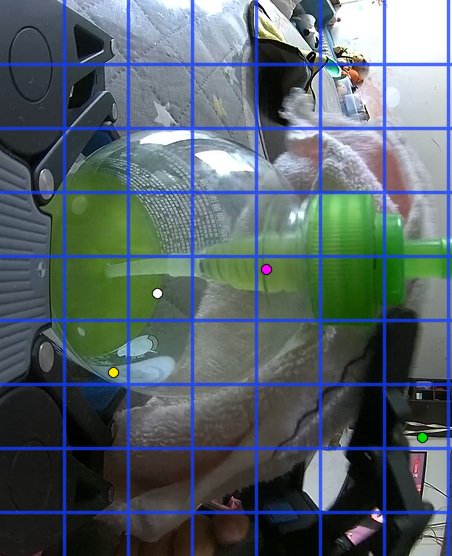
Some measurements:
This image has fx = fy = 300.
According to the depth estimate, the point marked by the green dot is 71.8 inches from the camera.
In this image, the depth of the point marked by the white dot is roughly 3.0 inches.
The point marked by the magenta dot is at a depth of 2.9 inches.
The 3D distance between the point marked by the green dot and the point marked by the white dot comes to 110.5 inches.
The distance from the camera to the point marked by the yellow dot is 3.4 inches.
